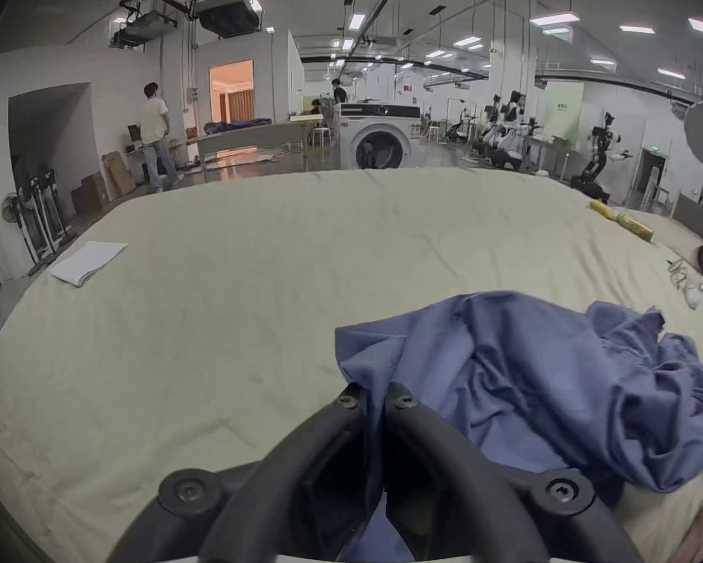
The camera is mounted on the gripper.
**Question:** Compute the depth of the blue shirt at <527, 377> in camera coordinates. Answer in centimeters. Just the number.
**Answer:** 13.7

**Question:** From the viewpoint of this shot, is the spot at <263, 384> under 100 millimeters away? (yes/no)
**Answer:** No.

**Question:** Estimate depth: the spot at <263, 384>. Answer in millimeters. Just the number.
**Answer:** 210

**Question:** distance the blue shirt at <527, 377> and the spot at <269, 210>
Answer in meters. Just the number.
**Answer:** 0.544

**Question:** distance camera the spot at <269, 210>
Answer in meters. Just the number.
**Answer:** 0.538

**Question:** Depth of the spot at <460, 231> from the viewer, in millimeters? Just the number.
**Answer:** 440

